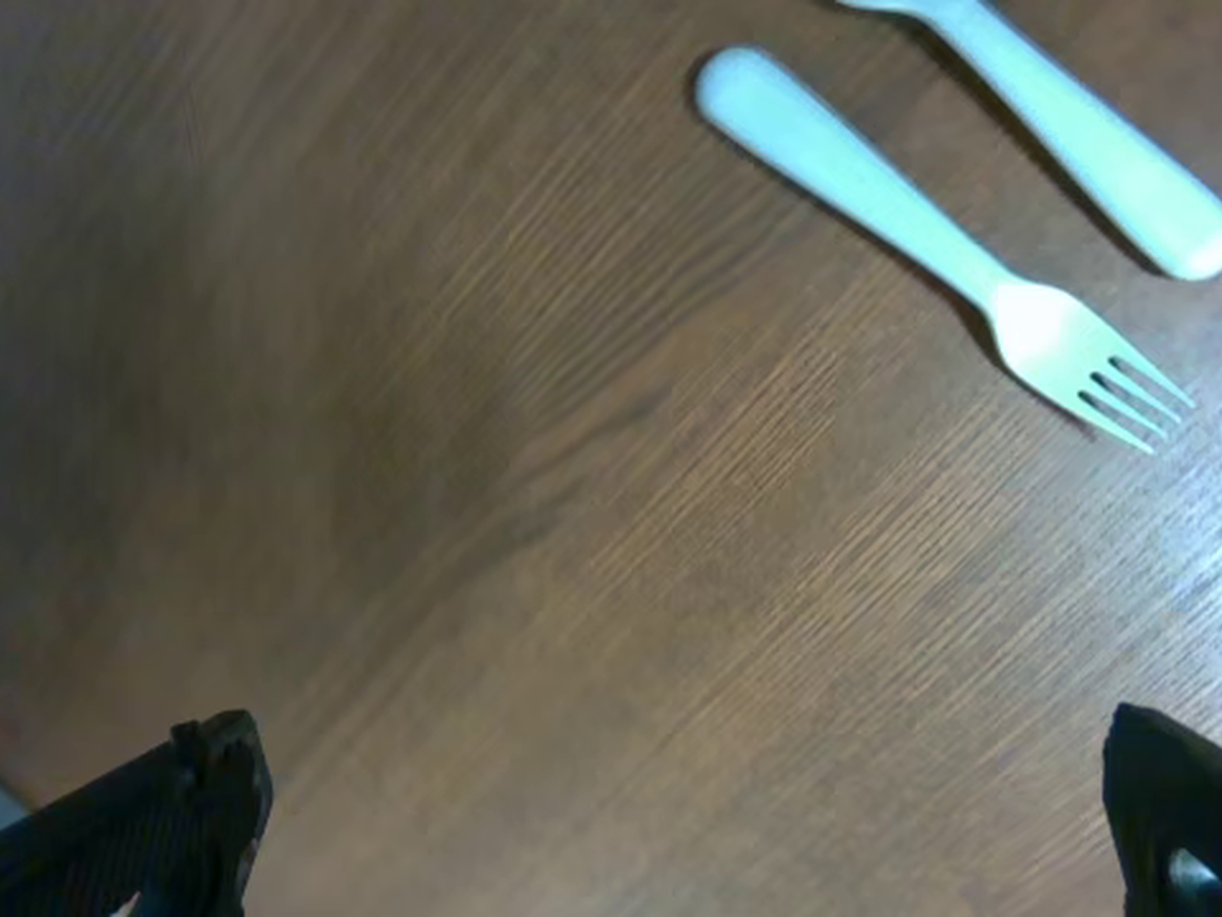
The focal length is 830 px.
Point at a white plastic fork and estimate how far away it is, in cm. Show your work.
Position in the image: (1065, 352)
Edge pixels: (705, 65), (1163, 431)
Size in pixels = √((1163 - 705)² + (431 - 65)²) = 586 px
True size ≈ 16.5 cm
Depth = focal length · true size / size in pixels = 830 · 16.5 / 586 = 23.4 cm
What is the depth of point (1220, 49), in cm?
21.9
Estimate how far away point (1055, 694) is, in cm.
24.4
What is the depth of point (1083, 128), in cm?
21.7
